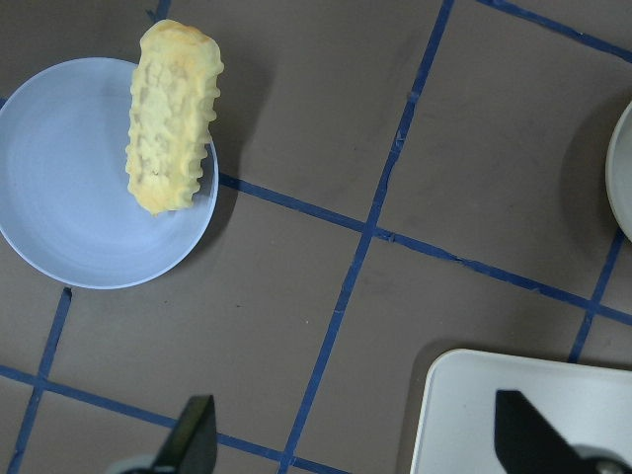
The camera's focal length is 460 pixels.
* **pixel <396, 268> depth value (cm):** 43.8
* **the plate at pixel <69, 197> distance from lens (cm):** 42.1
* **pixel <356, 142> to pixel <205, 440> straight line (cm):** 33.8
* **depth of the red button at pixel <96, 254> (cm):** No red button in view
